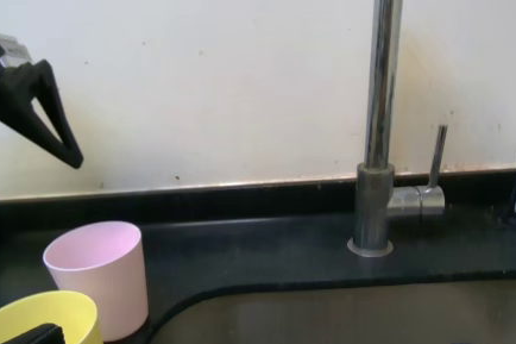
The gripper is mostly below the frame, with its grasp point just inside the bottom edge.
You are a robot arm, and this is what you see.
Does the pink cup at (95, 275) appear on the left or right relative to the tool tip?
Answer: left
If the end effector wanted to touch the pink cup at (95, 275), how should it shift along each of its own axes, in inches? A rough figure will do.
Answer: 5 in left / 4 in down / 6 in forward
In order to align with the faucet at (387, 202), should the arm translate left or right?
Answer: right
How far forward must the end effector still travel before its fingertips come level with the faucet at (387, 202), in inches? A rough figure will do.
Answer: 11 in
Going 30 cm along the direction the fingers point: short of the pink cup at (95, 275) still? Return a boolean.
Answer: false
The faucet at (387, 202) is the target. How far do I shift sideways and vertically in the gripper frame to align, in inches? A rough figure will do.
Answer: 5 in right / 4 in down
